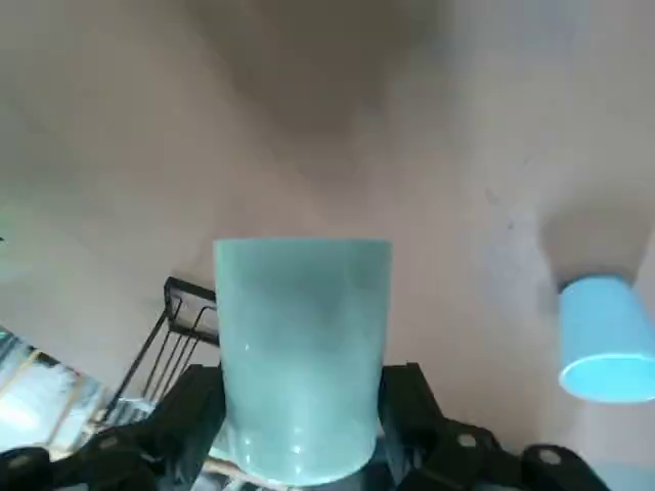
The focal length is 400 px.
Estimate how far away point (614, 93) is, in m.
0.23
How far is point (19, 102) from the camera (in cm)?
33.1
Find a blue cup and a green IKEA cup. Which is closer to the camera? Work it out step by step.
Blue cup: at (608, 332), depth ~ 29.2 cm
Green IKEA cup: at (303, 353), depth ~ 11.7 cm
Comparison: 11.7 < 29.2
Answer: green IKEA cup
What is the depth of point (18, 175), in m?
0.40
